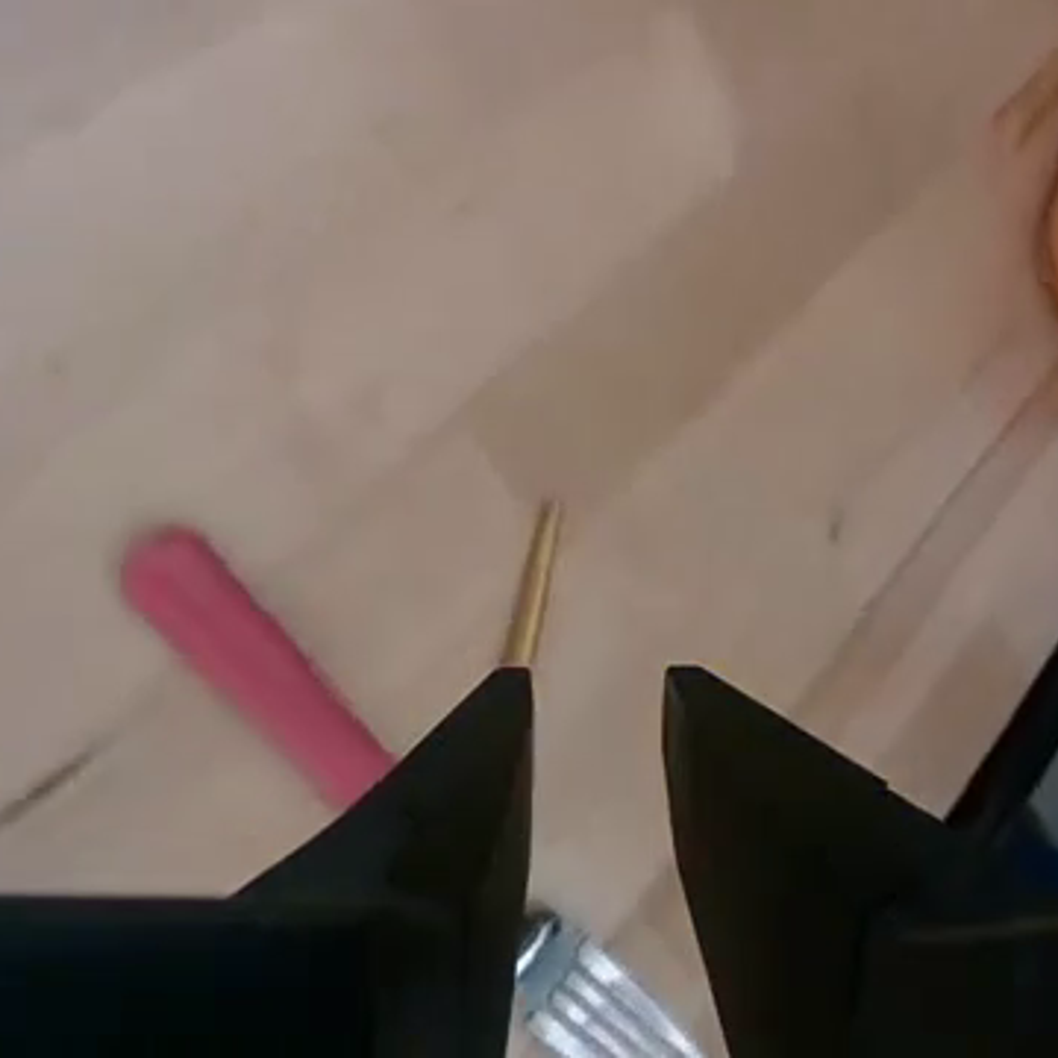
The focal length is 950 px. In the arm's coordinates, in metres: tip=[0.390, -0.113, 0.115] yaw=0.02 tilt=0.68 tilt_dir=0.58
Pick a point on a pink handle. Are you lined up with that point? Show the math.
Pink handle: at (254, 662)
Spot straight below the gripper: (252, 624)
Error right in the picture ≈ 0.001 m
Error up in the picture ≈ -0.008 m
Picture right, in the arm's axes = (cos(yaw), sin(yaw)) = (cos(0.02), sin(0.02)) = (1.000, 0.020)
Picture up, in the arm's axes = (-sin(yaw), cos(yaw)) = (-0.020, 1.000)
Move = error right × picture right + error up × picture up = 0.001 × (1.000, 0.020) + (-0.008) × (-0.020, 1.000) = (0.001, -0.008) m
Target = tip + move = (0.390, -0.113) + (0.001, -0.008) = (0.391, -0.121) m
Distance to move = √(0.001² + (-0.008)²) = 0.008 m
Lined up (within 0.02 m)? 0.008 < 0.02, so yes
